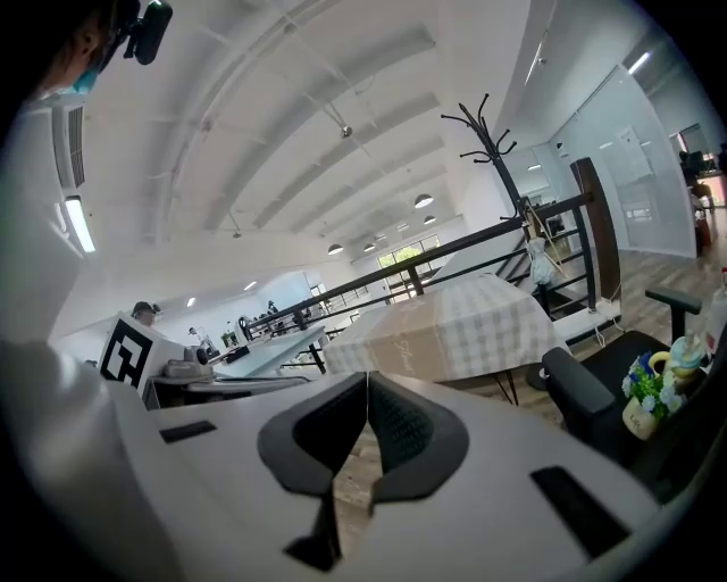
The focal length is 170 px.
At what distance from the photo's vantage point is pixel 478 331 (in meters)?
0.561

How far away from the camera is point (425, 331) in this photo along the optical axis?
2.123 feet

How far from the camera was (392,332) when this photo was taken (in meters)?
0.734

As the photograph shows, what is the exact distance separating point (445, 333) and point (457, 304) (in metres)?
0.182

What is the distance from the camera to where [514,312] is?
1.616 feet

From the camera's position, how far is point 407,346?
69.5 centimetres

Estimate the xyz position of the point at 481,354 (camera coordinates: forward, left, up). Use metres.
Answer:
(0.576, -0.453, -0.254)

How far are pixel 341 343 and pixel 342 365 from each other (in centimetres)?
13.5

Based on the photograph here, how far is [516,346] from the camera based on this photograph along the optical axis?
1.678 feet

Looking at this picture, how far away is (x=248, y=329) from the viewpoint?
2.001 metres

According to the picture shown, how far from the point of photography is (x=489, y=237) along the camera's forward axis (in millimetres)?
947

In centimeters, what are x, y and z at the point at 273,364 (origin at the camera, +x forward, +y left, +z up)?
(96.5, 58.8, -47.8)

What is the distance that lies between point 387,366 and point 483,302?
0.501 metres

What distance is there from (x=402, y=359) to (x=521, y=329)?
1.627 feet

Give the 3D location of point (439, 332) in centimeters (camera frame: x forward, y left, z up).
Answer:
(62.4, -28.5, -16.7)

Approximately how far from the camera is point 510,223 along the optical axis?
33.74 inches
